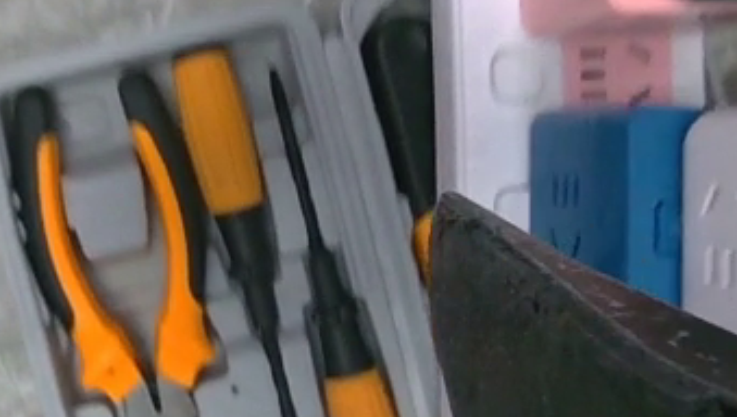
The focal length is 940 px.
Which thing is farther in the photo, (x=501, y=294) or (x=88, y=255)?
(x=88, y=255)

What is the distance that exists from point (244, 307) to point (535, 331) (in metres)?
0.227

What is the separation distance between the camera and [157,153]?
30.7cm

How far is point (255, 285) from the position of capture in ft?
1.056

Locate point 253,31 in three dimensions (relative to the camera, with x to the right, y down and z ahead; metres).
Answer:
(-0.040, -0.061, 0.320)

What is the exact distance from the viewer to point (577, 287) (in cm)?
10.9

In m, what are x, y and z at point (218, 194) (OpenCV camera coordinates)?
(-0.051, -0.005, 0.312)

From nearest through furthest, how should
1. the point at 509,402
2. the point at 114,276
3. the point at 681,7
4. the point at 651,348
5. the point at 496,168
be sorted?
the point at 651,348 → the point at 509,402 → the point at 681,7 → the point at 496,168 → the point at 114,276

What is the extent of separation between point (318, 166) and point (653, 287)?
0.398 feet

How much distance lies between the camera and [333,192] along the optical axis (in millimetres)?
322

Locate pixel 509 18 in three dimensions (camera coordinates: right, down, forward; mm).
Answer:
(42, -59, 295)

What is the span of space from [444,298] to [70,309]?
19.5cm

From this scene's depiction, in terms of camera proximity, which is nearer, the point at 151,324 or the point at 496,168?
the point at 496,168

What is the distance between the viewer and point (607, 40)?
30.1 centimetres

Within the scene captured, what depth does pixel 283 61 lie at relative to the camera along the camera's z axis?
1.070 ft

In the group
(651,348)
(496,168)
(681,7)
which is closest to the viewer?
(651,348)

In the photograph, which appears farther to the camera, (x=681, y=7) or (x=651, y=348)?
(x=681, y=7)

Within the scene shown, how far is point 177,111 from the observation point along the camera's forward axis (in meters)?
0.322

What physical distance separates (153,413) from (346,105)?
122mm

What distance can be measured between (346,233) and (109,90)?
9.7 centimetres

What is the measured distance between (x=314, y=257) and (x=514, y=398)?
0.693 feet

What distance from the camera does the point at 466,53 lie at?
294 millimetres

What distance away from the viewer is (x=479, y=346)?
5.07 inches
